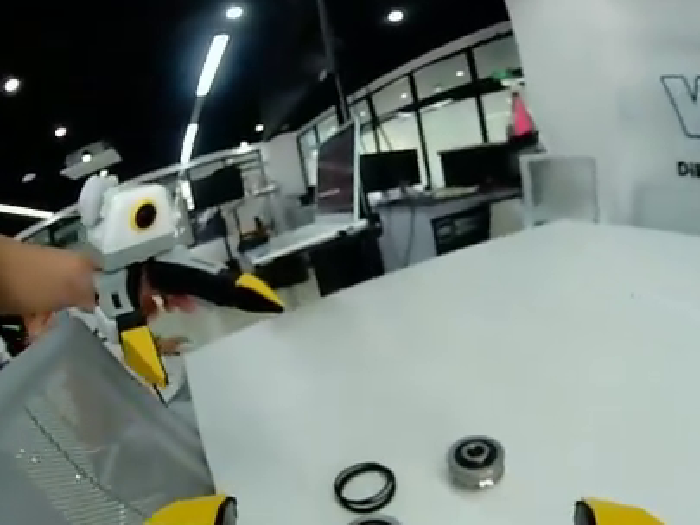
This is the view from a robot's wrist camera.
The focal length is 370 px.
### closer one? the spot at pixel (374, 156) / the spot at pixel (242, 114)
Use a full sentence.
Between the spot at pixel (374, 156) and the spot at pixel (242, 114), the one that comes first in depth is the spot at pixel (374, 156).

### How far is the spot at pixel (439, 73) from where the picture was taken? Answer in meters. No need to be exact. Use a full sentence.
Measured from the camera, the spot at pixel (439, 73) is 3.4 meters away.

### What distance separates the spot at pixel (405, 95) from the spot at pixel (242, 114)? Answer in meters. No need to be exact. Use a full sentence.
The distance of the spot at pixel (405, 95) from the spot at pixel (242, 114) is about 2.0 meters.

